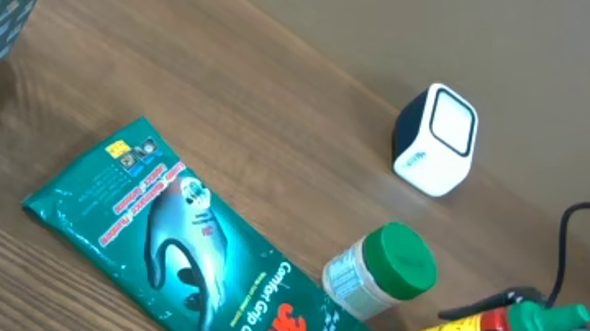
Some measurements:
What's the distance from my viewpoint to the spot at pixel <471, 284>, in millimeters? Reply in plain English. From the viewpoint of this photo, the spot at pixel <471, 284> is 673 millimetres away.
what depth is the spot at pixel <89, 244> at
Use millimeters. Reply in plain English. The spot at pixel <89, 244> lies at roughly 362 millimetres from the camera.
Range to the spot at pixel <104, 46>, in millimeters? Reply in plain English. The spot at pixel <104, 46> appears at a camera distance of 511 millimetres.
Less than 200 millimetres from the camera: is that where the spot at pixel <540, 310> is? no
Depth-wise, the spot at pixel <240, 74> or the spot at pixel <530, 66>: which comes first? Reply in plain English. Checking the spot at pixel <240, 74> against the spot at pixel <530, 66>, the one with less depth is the spot at pixel <240, 74>.
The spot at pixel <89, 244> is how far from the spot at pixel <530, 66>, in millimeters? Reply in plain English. The spot at pixel <89, 244> lies at a distance from the spot at pixel <530, 66> of about 642 millimetres.
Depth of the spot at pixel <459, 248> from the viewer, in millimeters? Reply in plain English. Seen from the camera, the spot at pixel <459, 248> lies at a depth of 706 millimetres.
